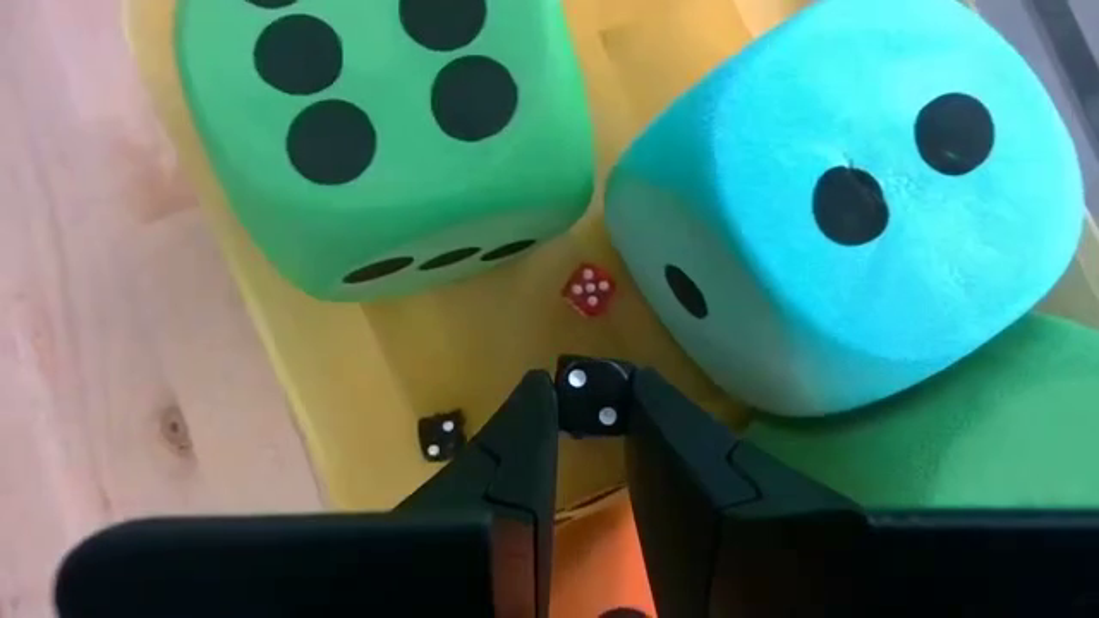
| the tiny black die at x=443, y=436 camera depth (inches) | 7 |
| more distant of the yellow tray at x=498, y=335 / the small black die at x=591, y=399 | yellow tray |
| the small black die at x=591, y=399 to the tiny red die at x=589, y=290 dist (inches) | 4 |
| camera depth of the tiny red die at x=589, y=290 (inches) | 7 |
